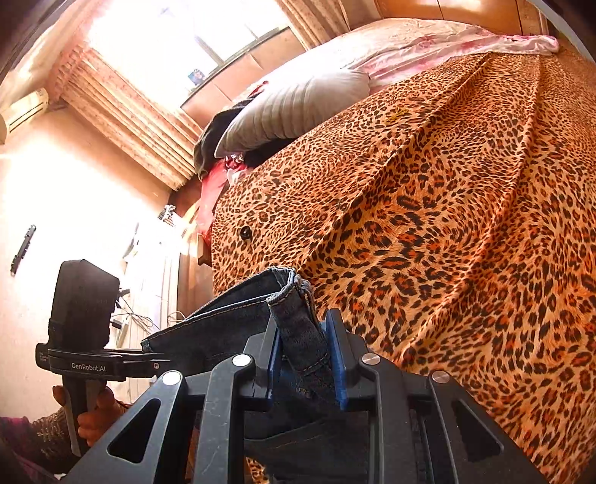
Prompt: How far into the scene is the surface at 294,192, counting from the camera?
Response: 41.2 cm

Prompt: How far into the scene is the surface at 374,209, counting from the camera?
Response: 30.4 cm

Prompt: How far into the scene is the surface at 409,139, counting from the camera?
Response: 31.3 cm

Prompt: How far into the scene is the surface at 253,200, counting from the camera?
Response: 48.0 cm

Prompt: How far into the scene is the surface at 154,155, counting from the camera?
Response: 223.0 cm

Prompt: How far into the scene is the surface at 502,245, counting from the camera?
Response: 19.0 cm

